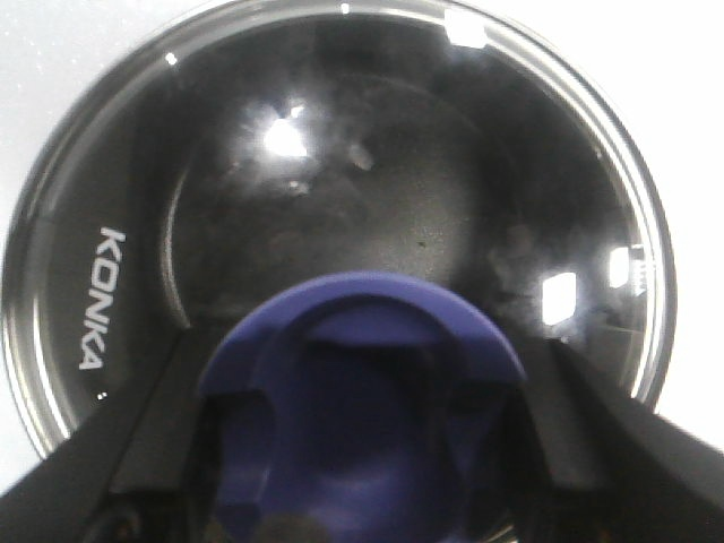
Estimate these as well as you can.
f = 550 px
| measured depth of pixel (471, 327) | 9.0 cm |
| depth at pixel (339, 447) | 9.9 cm |
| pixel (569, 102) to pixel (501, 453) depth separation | 6.1 cm |
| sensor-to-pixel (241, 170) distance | 21.3 cm |
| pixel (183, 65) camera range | 13.9 cm |
